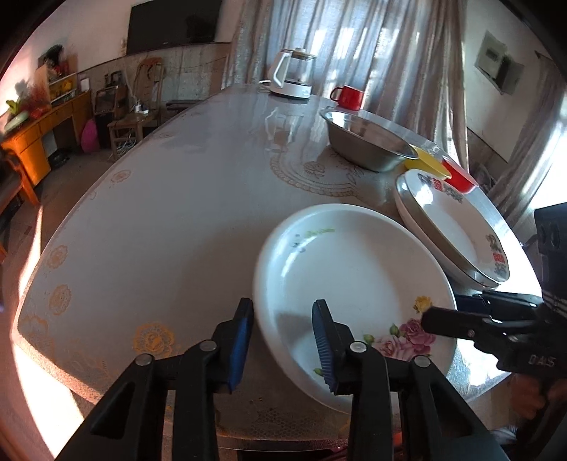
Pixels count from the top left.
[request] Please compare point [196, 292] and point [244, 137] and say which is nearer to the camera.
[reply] Point [196, 292].
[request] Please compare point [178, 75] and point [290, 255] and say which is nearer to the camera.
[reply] Point [290, 255].
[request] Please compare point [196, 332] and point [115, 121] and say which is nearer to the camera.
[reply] Point [196, 332].
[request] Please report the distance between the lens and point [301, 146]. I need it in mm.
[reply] 298 mm.
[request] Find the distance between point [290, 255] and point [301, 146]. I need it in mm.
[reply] 219 mm.
